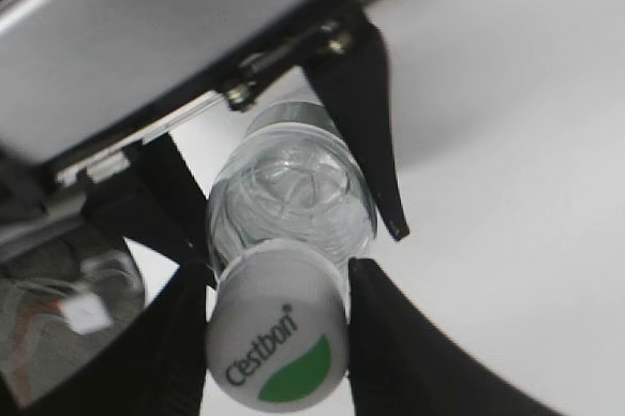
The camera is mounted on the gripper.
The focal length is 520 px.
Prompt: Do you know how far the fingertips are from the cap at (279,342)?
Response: 1.7 cm

